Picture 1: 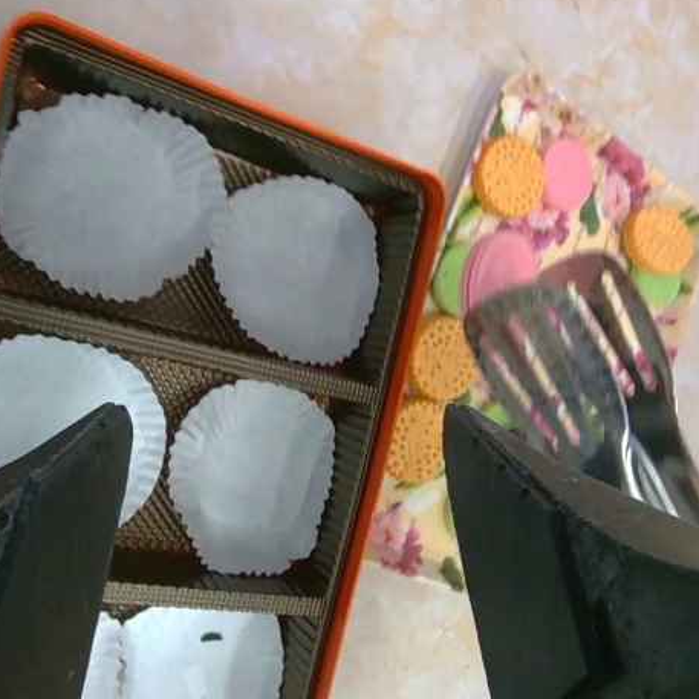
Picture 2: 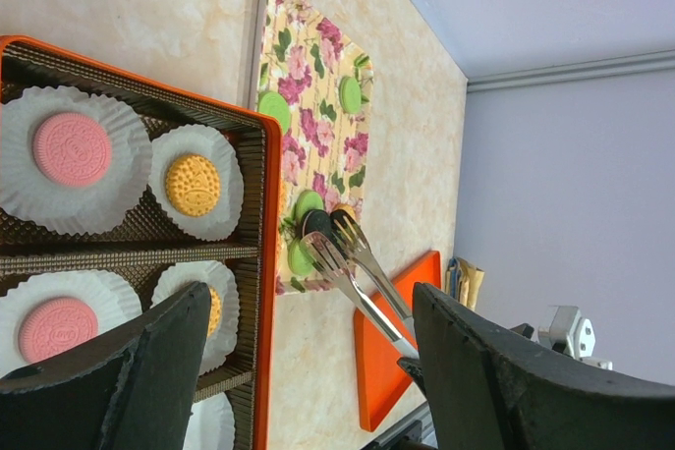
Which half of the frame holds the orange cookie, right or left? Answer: left
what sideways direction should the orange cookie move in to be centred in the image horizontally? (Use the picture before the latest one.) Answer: left
